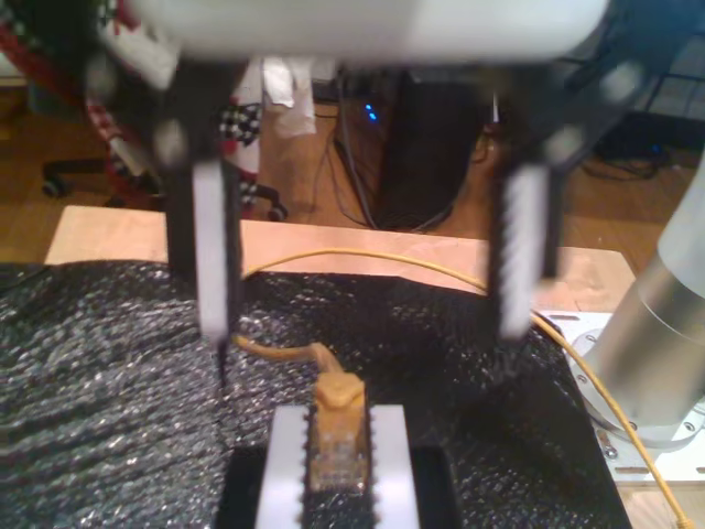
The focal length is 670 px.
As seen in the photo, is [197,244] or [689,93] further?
[689,93]

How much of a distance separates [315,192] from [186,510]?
5.388 ft

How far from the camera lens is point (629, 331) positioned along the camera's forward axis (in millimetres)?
557

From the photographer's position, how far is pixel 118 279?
503 millimetres

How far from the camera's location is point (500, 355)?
527 mm

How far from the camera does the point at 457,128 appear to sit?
1.754 metres

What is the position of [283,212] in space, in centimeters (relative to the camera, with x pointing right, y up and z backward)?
(-19.2, 15.7, -183.8)

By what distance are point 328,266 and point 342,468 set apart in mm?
548

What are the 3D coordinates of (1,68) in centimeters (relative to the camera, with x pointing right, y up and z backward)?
(-60.3, 34.4, -115.9)

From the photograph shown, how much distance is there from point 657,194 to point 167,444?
7.536 feet

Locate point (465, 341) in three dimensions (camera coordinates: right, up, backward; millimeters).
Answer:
(88, -56, -530)

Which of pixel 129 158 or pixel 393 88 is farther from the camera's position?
pixel 393 88

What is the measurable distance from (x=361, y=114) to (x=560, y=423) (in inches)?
63.04

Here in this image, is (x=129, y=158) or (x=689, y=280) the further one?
(x=129, y=158)

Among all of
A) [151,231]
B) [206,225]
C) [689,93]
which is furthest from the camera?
[689,93]

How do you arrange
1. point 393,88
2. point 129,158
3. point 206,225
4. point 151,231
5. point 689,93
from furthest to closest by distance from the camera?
point 689,93 → point 393,88 → point 129,158 → point 151,231 → point 206,225

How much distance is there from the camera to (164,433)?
0.427m

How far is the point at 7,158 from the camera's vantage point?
6.114ft

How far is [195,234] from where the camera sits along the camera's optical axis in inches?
6.87

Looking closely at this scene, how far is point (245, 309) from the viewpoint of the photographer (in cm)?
51.2

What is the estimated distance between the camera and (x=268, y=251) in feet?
2.187

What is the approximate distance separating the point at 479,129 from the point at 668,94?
1.128 meters

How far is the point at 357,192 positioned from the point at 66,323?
1581 mm
